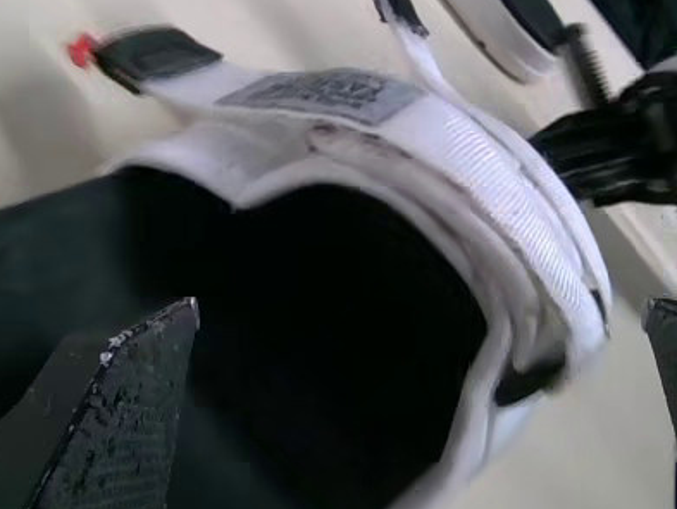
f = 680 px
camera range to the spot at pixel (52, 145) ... 17 cm
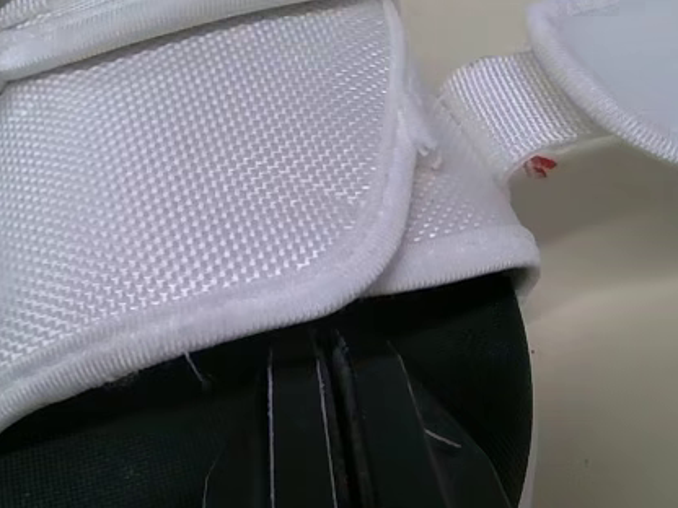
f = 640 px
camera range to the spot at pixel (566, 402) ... 12 cm
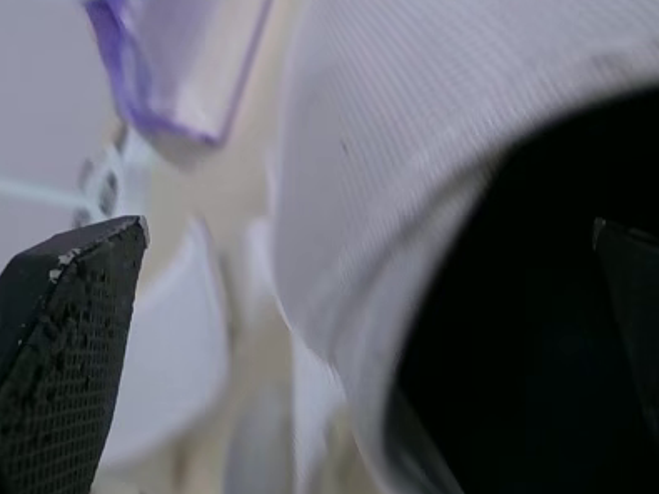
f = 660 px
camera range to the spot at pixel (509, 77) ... 8 cm
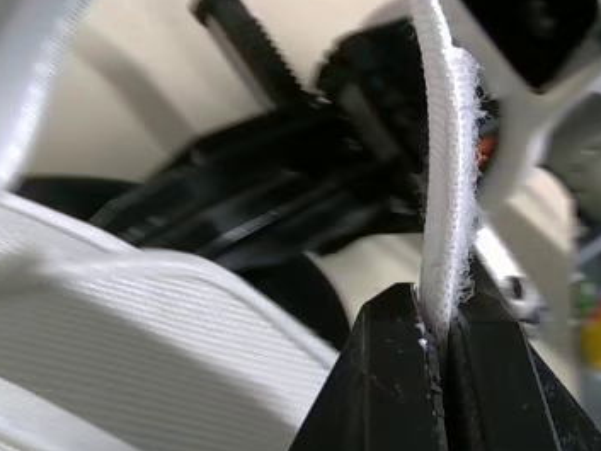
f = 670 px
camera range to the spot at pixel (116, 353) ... 11 cm
